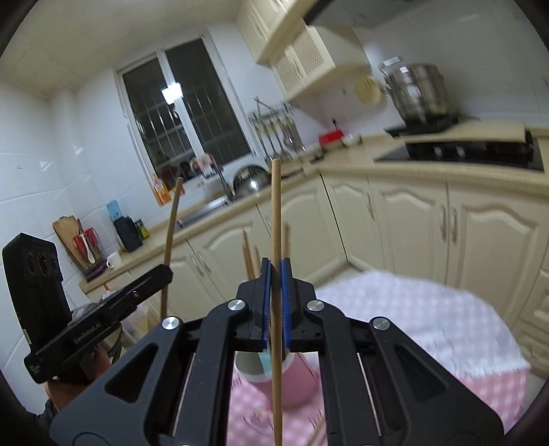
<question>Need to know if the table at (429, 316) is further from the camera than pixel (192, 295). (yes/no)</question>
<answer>No</answer>
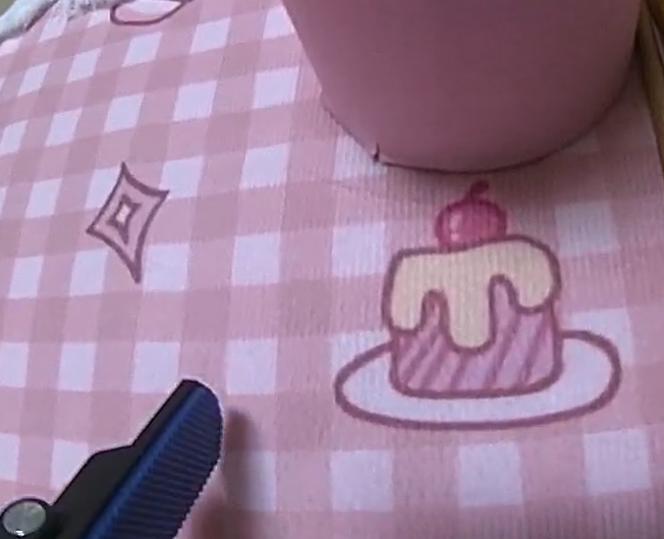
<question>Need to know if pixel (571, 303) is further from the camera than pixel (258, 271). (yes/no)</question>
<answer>No</answer>
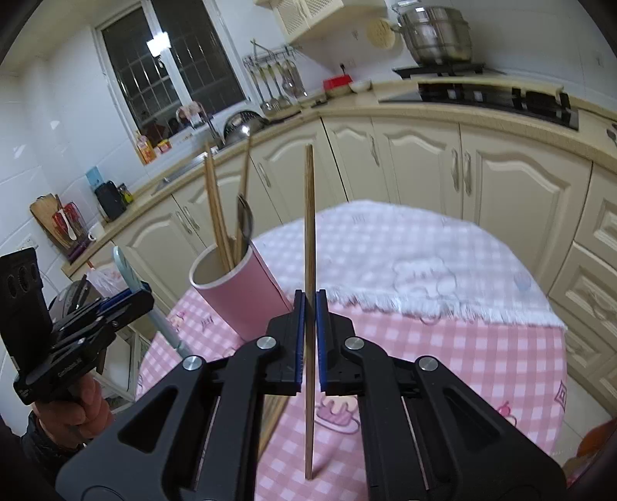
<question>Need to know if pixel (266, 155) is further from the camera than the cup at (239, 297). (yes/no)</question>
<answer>Yes</answer>
